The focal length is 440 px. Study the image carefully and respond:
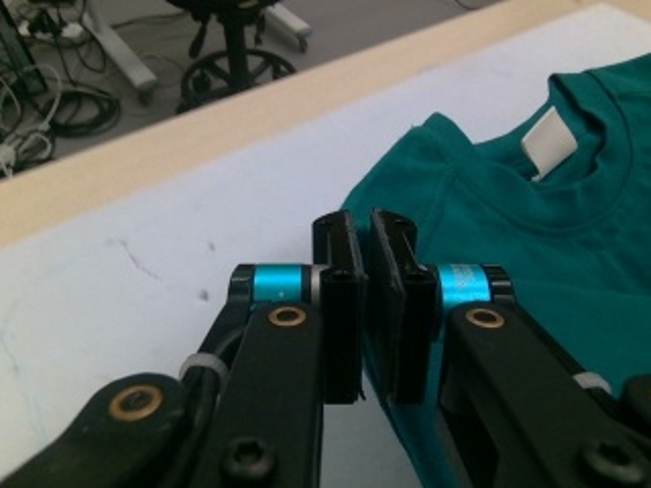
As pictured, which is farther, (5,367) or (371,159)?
(371,159)

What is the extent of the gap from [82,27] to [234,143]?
61.67 inches

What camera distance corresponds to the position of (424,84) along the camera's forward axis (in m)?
0.364

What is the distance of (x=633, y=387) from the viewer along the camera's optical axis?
61mm

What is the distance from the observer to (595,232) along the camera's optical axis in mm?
232

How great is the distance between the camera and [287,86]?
0.382 meters

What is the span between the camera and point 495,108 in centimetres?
34.6

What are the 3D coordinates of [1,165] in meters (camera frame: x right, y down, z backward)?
(-0.835, -0.202, -1.120)

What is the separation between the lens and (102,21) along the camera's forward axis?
1495mm

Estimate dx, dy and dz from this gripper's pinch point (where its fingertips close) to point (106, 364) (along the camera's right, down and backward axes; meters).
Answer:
(-0.113, 0.050, -0.095)

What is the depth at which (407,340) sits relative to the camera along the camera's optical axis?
0.081 m

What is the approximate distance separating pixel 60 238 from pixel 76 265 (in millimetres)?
23

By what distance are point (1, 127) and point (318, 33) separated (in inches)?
43.66

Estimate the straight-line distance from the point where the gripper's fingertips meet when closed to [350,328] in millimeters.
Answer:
31

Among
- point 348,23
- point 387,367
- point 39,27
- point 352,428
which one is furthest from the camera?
point 348,23

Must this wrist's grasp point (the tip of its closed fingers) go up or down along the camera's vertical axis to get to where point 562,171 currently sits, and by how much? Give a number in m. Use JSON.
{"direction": "up", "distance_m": 0.049}

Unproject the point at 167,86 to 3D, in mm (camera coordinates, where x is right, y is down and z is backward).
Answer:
(-506, -506, -1409)

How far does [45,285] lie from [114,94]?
133.5cm

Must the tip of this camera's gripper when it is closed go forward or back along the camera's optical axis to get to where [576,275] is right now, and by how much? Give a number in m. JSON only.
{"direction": "forward", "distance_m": 0.107}

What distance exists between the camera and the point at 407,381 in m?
0.083

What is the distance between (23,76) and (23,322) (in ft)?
4.562

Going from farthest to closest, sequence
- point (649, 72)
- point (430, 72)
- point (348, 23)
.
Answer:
1. point (348, 23)
2. point (430, 72)
3. point (649, 72)

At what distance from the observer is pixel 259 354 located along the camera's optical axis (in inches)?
2.55

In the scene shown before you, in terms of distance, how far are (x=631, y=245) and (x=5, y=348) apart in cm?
32.1

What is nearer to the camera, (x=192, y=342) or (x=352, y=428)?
(x=352, y=428)

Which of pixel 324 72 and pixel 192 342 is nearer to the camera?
pixel 192 342

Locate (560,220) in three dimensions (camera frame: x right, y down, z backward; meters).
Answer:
(0.123, -0.012, -0.230)
